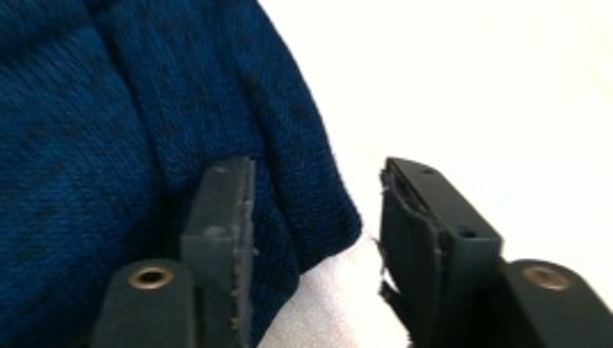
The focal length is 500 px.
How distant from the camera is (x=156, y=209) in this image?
0.10m

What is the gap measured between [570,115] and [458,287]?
0.13 m

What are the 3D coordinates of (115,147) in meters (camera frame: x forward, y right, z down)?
(0.094, -0.037, -0.005)

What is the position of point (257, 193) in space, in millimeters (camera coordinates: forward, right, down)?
(114, -11, 4)

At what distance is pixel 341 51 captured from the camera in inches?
6.18

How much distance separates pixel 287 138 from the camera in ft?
0.39

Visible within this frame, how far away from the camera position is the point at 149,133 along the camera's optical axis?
10.0cm

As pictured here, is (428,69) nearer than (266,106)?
No

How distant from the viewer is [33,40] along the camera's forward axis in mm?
93

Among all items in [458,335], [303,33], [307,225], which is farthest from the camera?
[303,33]

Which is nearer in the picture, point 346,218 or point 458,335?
point 458,335

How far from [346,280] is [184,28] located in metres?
0.08

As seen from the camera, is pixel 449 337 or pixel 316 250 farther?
pixel 316 250

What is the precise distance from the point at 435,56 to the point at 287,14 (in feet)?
0.17

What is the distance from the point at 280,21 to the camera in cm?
15.3

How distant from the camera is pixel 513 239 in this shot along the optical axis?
0.16 m

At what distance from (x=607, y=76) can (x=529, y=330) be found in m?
0.16

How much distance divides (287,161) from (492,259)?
57 mm

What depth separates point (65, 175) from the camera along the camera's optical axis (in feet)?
0.33

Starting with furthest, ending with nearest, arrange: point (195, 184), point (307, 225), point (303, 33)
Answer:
1. point (303, 33)
2. point (307, 225)
3. point (195, 184)

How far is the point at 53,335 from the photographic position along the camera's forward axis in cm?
8.9

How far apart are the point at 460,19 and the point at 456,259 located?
0.404ft

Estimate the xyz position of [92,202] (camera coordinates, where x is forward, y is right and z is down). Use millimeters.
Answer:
(90, -40, 5)
